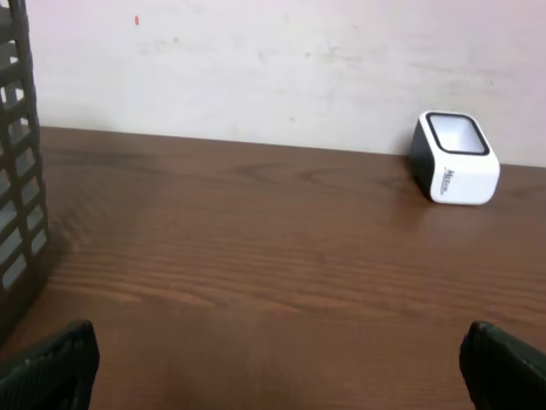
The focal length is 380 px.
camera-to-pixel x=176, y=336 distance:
11.4 inches
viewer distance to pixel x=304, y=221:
17.2 inches
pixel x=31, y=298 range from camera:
11.7 inches
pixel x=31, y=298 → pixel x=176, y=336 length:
4.7 inches
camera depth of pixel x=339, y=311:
12.8 inches
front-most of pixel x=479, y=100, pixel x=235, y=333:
pixel x=235, y=333
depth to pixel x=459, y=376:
11.0 inches
